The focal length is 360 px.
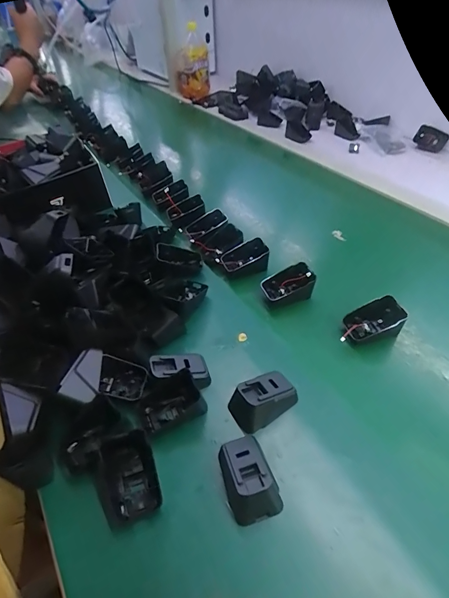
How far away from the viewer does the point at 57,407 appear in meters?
0.353

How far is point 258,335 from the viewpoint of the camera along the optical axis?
1.501 ft

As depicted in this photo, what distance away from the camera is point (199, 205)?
24.99 inches

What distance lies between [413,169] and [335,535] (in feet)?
2.601

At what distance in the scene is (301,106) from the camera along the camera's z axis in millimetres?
987

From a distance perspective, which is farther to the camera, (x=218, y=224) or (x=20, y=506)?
(x=218, y=224)

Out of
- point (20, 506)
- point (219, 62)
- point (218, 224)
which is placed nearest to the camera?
point (20, 506)

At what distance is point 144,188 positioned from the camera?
0.748 m

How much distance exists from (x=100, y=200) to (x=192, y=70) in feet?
2.529

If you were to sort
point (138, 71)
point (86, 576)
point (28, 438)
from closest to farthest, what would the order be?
1. point (86, 576)
2. point (28, 438)
3. point (138, 71)

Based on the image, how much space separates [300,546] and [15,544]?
0.336 metres

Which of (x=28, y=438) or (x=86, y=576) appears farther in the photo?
(x=28, y=438)

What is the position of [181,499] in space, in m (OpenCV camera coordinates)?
(-0.039, 0.180, 0.319)

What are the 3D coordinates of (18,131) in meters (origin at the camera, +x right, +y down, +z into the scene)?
(-0.632, -0.513, 1.092)

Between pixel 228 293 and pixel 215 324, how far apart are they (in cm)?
6.7

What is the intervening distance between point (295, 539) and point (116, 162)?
81.0 centimetres

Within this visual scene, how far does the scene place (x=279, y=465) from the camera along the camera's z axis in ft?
1.091

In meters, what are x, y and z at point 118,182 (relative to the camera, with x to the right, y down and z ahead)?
(-0.234, -0.258, 0.789)

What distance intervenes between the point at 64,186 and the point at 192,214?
0.226 metres

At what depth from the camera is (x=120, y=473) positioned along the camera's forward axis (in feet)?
1.076

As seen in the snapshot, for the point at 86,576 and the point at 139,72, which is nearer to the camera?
the point at 86,576

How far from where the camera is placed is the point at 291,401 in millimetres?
368

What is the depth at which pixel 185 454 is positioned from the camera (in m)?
0.346
